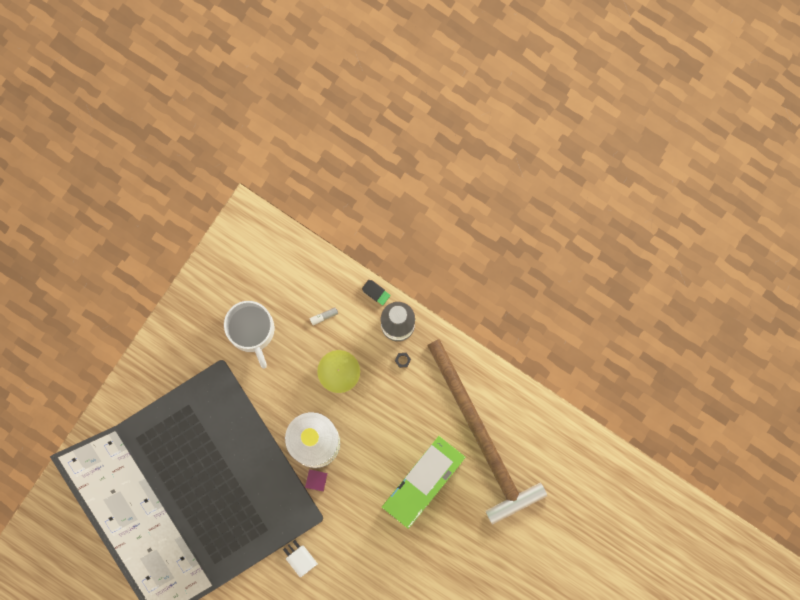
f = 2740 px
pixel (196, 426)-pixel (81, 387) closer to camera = Pixel (196, 426).
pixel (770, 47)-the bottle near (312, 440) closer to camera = The bottle near (312, 440).
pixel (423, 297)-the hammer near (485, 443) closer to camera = The hammer near (485, 443).
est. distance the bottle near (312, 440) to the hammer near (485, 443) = 0.41 m.
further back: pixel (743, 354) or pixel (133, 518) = Pixel (743, 354).
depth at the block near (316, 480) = 4.80 m.
